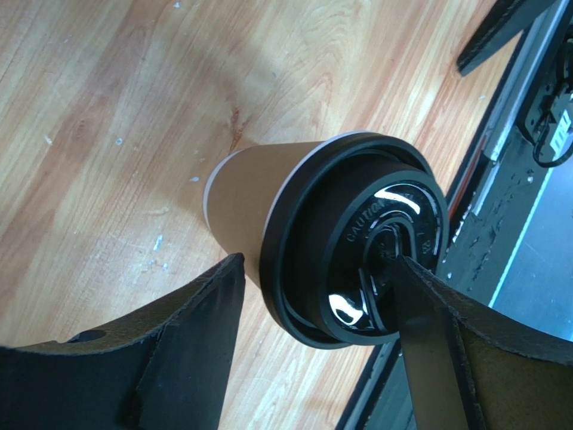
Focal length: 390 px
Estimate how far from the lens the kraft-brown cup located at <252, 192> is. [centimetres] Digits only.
15.7

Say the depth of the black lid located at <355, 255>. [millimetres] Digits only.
134

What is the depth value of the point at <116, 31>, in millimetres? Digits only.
177

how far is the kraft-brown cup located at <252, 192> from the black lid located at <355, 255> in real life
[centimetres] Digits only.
5.0

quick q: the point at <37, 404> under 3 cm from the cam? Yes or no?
no

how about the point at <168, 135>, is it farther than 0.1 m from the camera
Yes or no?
yes

